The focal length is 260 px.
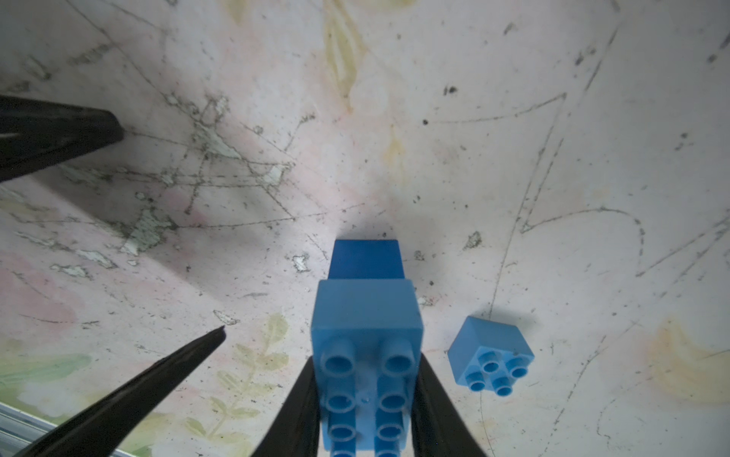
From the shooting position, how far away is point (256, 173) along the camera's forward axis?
11.4cm

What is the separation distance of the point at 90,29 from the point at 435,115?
0.427 feet

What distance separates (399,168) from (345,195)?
0.087ft

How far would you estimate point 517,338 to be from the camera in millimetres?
145

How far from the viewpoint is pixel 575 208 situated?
11.9 centimetres

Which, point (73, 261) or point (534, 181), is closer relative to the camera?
point (534, 181)

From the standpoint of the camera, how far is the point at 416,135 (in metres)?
0.11

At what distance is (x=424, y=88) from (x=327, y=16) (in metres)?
0.04

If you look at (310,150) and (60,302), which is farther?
(60,302)

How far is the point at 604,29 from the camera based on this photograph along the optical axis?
0.09 metres

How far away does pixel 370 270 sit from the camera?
10.8 centimetres

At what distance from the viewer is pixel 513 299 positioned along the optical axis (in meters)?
0.14

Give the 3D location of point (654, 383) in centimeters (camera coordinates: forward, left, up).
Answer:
(17.4, -19.9, -10.1)

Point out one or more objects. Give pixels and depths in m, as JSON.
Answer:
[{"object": "small light blue brick", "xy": [489, 356], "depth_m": 0.135}, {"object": "long light blue lego brick", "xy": [367, 316], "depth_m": 0.072}, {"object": "darker blue brick", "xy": [365, 259], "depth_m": 0.114}]

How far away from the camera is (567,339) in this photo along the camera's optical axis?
0.515ft

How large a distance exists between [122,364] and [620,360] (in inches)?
13.00

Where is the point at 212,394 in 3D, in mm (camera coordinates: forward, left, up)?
(189, 110, -117)

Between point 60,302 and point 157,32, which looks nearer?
point 157,32
